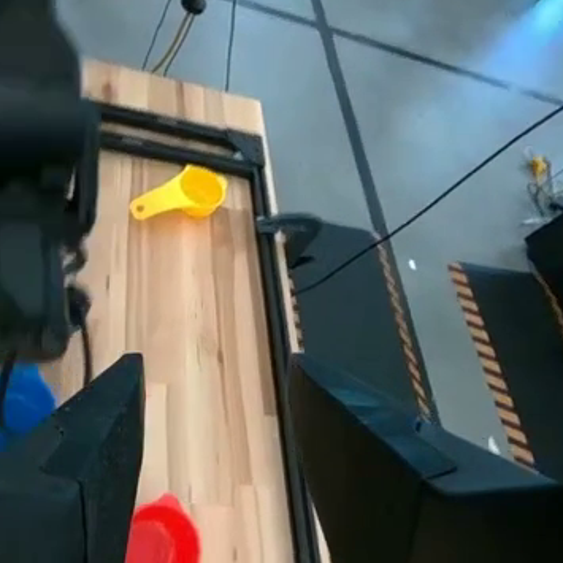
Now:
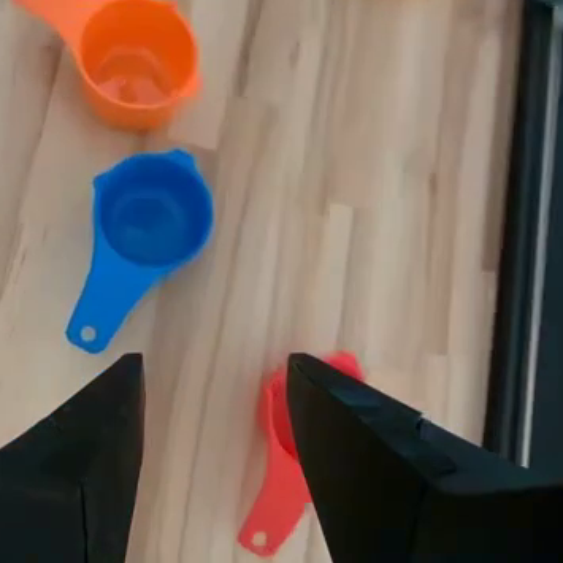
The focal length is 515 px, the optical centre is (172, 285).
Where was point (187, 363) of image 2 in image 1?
hidden
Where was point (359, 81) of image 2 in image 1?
[155, 295]
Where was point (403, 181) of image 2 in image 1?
[198, 360]
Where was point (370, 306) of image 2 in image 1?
[189, 457]
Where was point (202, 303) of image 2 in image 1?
hidden
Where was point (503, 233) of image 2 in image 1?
[275, 386]
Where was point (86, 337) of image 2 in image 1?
out of view
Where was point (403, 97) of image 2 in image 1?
[188, 302]
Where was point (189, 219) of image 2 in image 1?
[40, 414]
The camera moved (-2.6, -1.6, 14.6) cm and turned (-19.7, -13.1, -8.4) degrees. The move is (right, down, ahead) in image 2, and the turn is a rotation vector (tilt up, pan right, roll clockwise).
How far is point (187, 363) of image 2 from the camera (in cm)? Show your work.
Same point in image 1: hidden, so can't triangulate
Depth by eye ≈ 38.0 cm
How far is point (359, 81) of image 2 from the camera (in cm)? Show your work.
Same point in image 1: (155, 295)
Lens distortion: small
With the camera's turn undone = (155, 295) rotated by (19.7, 13.1, 8.4) degrees = (290, 116)
Disparity in x = 290 - 359 = -69 px
Pixels from centre = 290 - 172 = 118 px
Depth = (focal length · move right - pixels from centre · move ahead) / disparity = (515 · (-2.6) - 118 · 14.6) / (-69) = (-1339 - 1722.8) / (-69) = -3061.8 / (-69) = 44.4 cm
